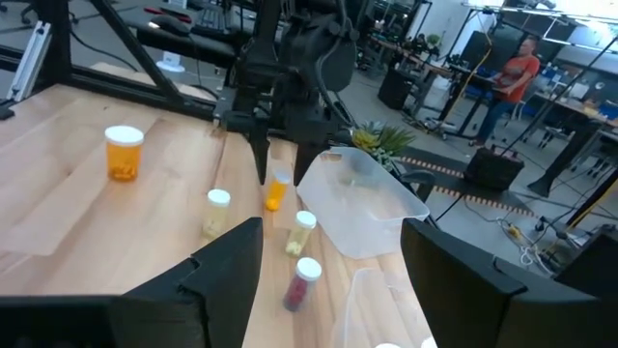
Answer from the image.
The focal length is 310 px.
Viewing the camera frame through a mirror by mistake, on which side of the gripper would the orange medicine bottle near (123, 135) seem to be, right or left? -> Right
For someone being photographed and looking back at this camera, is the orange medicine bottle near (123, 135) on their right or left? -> Right
